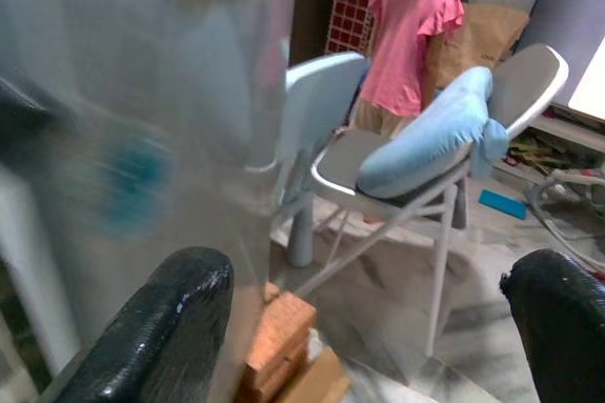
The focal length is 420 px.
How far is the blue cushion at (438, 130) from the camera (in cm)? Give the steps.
True size ≈ 25.9 cm
Edge pixels: (365, 159), (488, 111)
Size in pixels = √((488 − 365)² + (159 − 111)²) = 132 px
Depth = focal length × true size ÷ size in pixels = 420 × 25.9 ÷ 132 = 82.4 cm
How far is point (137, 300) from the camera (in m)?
0.073
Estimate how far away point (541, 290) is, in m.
0.088
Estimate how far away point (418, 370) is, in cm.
106.0
